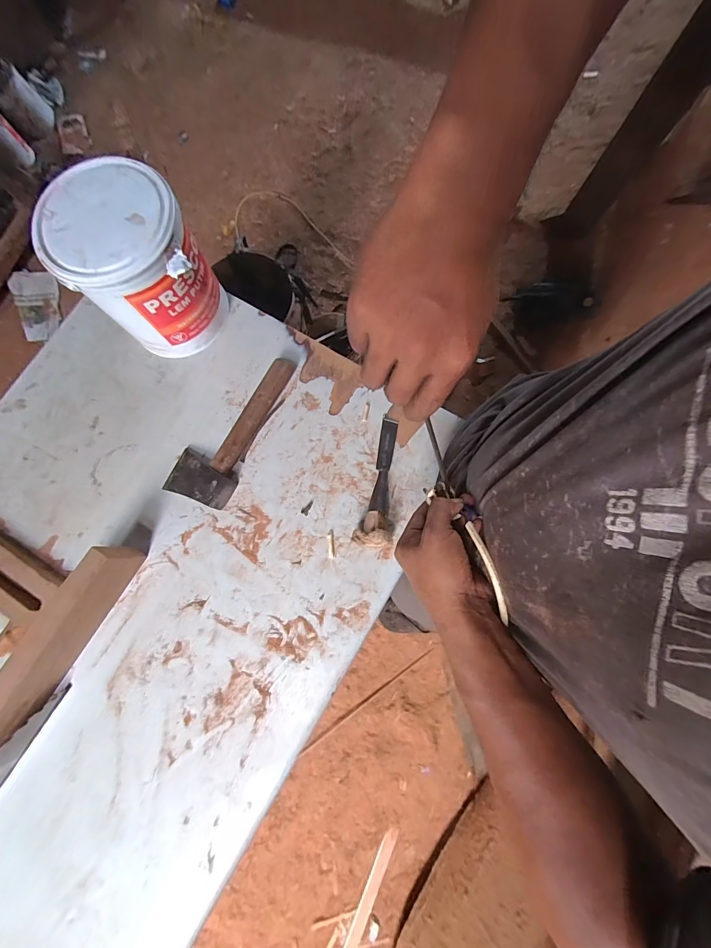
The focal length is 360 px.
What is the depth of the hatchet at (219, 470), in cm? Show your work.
Opposite edges: (281, 357), (207, 507)
Physical span ≈ 27.3 cm
Apparent span = √((281 - 207)² + (507 - 357)²) = 167 px
Distance = focal length · physical span / apparent span = 360 · 27.3 / 167 = 58.9 cm
